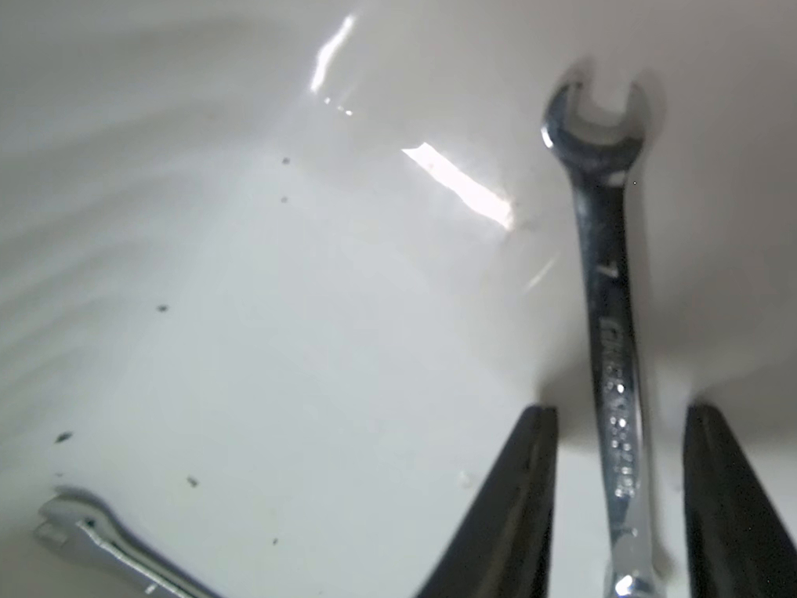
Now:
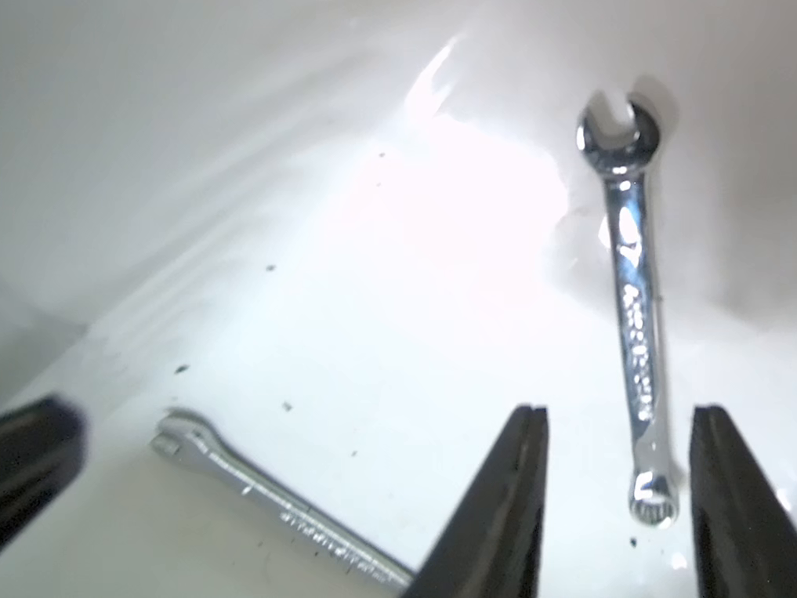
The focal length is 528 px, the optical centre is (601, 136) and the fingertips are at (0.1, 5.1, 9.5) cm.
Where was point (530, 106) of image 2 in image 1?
[471, 96]
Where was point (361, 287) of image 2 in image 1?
[273, 333]
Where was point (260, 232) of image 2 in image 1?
[138, 259]
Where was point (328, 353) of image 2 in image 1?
[240, 417]
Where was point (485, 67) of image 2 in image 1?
[413, 49]
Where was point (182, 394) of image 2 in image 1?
[67, 469]
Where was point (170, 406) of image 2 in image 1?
[54, 485]
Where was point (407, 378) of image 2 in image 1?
[336, 446]
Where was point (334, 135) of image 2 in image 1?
[218, 136]
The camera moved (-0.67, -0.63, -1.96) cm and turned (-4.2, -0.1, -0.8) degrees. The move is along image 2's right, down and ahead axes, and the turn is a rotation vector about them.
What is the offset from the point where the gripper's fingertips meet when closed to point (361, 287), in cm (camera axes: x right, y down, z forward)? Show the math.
In image 1: (273, 333)
Lens distortion: small
Without the rotation = (273, 333) rotated by (4.2, 0.1, 0.8) degrees = (280, 285)
Disparity in x = 280 - 361 = -81 px
Pixels from centre = 280 - 601 = -321 px
Depth = (focal length · move right - pixels from centre · move ahead) / disparity = (528 · (-0.67) - (-321) · (-1.96)) / (-81) = (-353.76 - 629.16) / (-81) = -982.92 / (-81) = 12.1 cm
Right of the camera ≈ -5.5 cm
Down from the camera ≈ 3.2 cm
From the fingertips = (right, down, depth) - fingertips = (-5.5, 3.2, 12.1) - (0.1, 5.1, 9.5) = (-5.6, -1.9, 2.6) cm
Between the fingers? no
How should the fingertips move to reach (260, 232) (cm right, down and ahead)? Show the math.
In image 1: (138, 259)
Lens distortion: small
Without the rotation = (138, 259) rotated by (4.2, 0.1, 0.8) degrees = (145, 212)
Disparity in x = 145 - 260 = -115 px
Pixels from centre = 145 - 601 = -456 px
Depth = (focal length · move right - pixels from centre · move ahead) / disparity = (528 · (-0.67) - (-456) · (-1.96)) / (-115) = (-353.76 - 893.76) / (-115) = -1247.52 / (-115) = 10.8 cm
Right of the camera ≈ -7.0 cm
Down from the camera ≈ 1.8 cm
From the fingertips = (right, down, depth) - fingertips = (-7.0, 1.8, 10.8) - (0.1, 5.1, 9.5) = (-7.1, -3.3, 1.3) cm
Between the fingers? no
